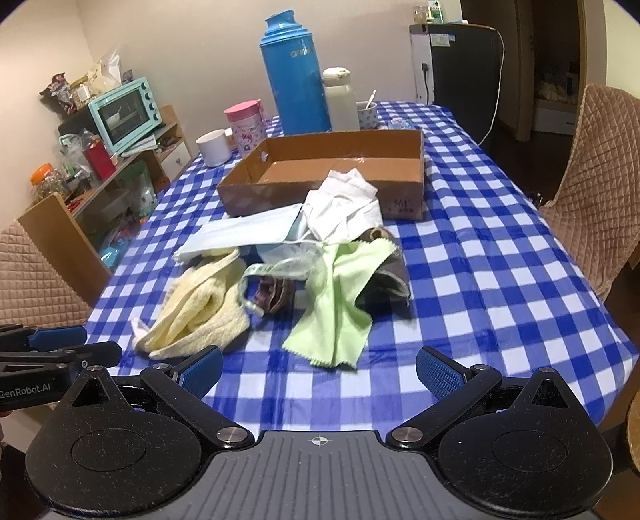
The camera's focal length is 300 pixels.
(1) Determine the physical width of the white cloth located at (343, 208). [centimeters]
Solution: 10.3 centimeters.
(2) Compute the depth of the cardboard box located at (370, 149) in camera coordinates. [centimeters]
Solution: 56.6 centimeters.
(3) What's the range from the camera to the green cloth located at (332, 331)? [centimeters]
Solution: 29.0 centimeters.
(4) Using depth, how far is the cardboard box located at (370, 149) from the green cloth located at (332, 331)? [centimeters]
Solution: 42.8 centimeters.
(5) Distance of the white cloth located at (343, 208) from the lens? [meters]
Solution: 0.378 meters.
